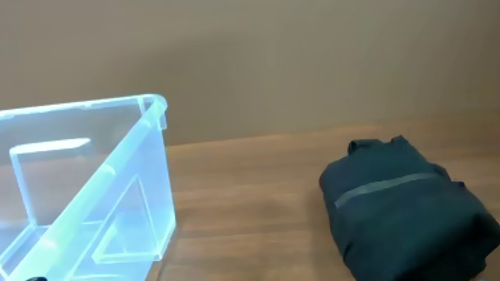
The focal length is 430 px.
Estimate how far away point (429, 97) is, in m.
0.609
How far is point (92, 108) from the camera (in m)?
0.431
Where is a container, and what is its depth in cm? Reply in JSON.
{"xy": [15, 195], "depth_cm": 47.7}
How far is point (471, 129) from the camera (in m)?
0.564
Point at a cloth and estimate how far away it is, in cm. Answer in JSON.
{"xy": [418, 232], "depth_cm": 28.4}
